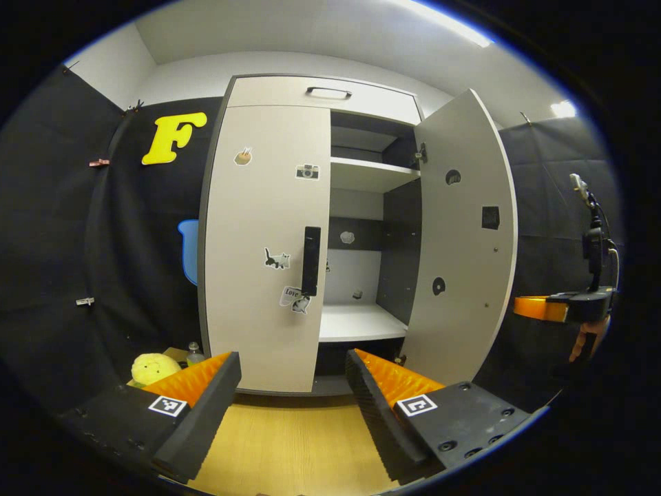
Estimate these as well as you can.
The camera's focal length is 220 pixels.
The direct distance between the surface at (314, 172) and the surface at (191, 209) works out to 58.9cm.
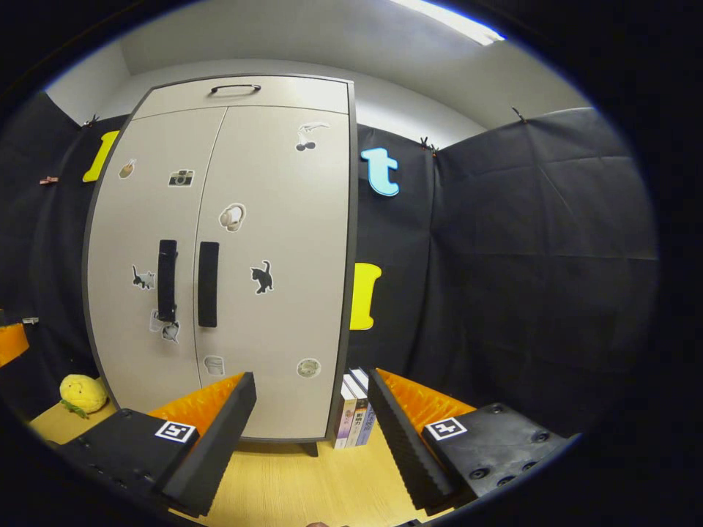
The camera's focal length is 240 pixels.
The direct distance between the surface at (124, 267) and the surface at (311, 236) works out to 35.3cm.
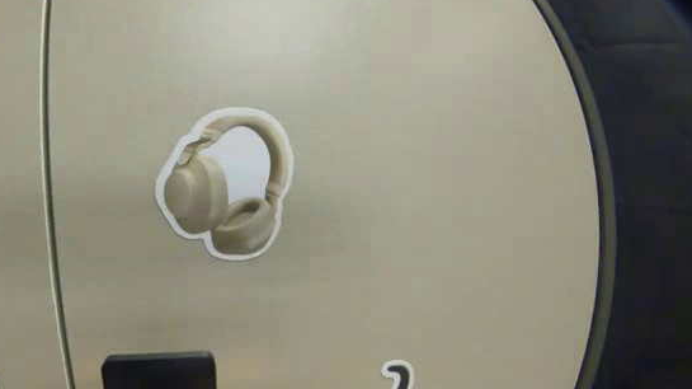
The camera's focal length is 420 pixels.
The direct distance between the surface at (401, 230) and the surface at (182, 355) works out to 9.1cm.
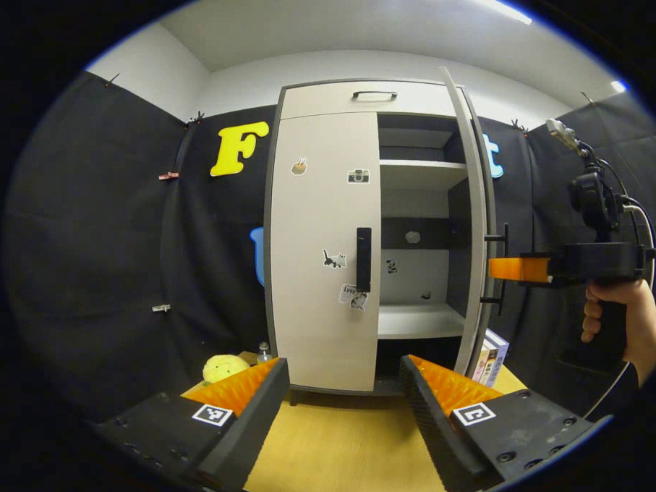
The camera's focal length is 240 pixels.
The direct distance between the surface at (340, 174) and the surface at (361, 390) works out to 63.1cm.
